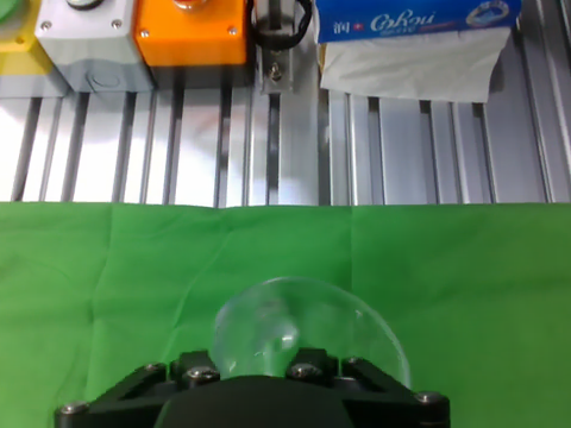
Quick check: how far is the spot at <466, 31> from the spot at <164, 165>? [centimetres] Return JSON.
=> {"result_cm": 24.2}
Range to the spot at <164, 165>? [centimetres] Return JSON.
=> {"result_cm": 41.3}
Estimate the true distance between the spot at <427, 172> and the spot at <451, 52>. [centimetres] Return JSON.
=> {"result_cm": 9.0}
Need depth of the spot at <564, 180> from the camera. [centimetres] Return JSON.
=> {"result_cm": 40.4}
